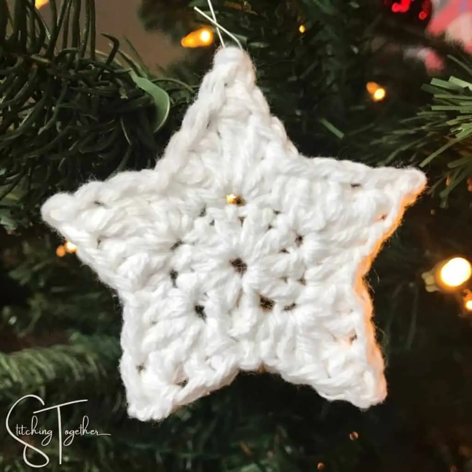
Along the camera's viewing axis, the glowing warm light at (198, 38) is 297 millimetres out.
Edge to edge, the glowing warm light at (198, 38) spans 6 millimetres.
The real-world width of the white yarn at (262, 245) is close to 88 millimetres.
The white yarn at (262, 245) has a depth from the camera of 236 millimetres.
